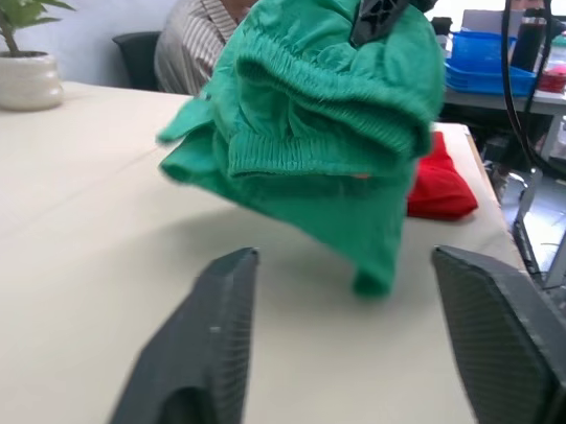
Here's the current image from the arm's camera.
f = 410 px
**How far is the person at <226, 19> to the shorts at <322, 112>?**
~0.919 m.

**So how far is the t-shirt at <437, 185> from pixel <330, 66>?**
~0.205 m.

**Give the depth of the t-shirt at <437, 185> relative to the camera.**
~0.373 m.

**Depth estimate for pixel <409, 14>, please.**
~0.226 m.

**is the camera less than 0.6 m away from the person at <226, 19>**
No.

**how far apart pixel <453, 254> and pixel <335, 37>**
~0.172 m.

